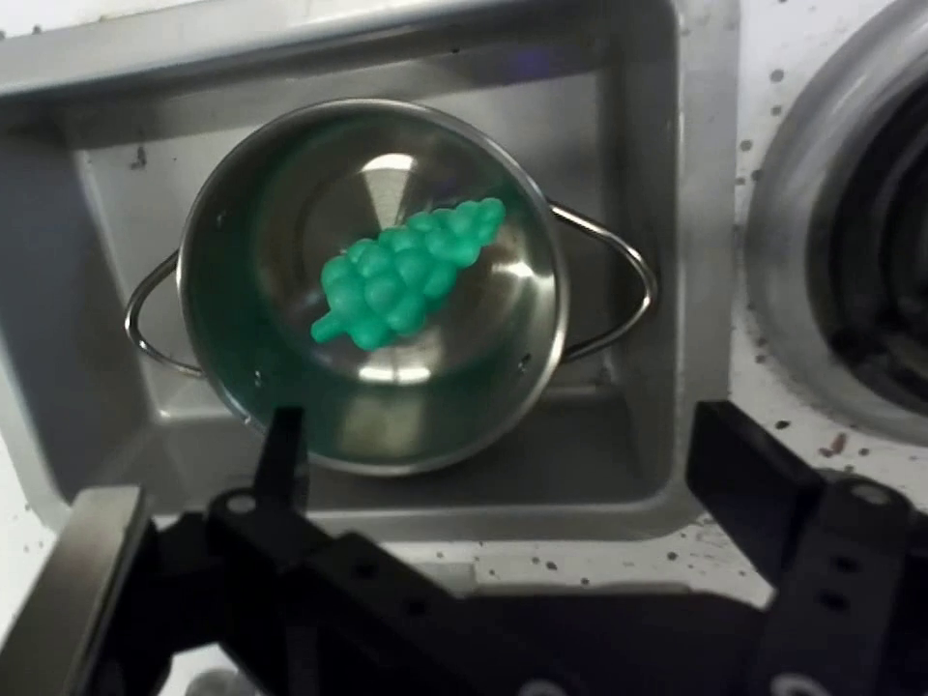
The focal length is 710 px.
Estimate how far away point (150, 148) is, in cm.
28.5
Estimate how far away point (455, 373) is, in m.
0.266
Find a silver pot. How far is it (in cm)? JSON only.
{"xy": [355, 162], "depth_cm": 26.7}
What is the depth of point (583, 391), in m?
0.272
